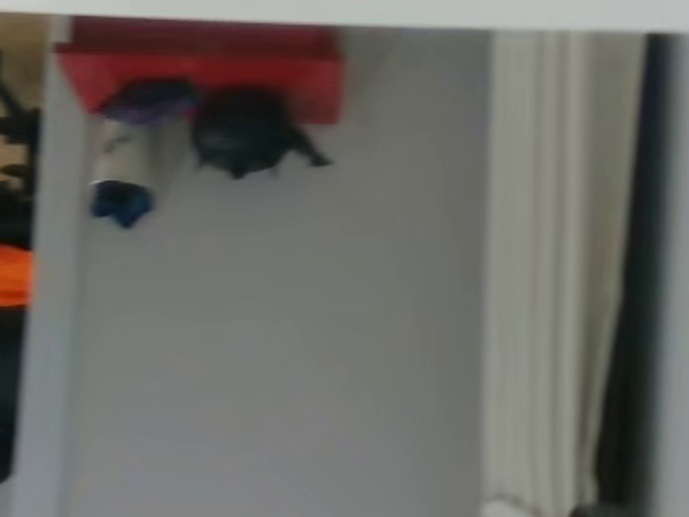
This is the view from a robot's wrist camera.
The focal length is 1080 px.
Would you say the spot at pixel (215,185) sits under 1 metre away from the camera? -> no
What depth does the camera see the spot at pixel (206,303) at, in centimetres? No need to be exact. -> roughly 153 centimetres
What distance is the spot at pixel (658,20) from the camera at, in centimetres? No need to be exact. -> roughly 66 centimetres
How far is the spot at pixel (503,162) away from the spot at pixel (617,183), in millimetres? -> roughly 153 millimetres
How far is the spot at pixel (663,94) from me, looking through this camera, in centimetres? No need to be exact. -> roughly 117 centimetres
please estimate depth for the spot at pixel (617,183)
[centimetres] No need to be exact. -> roughly 116 centimetres
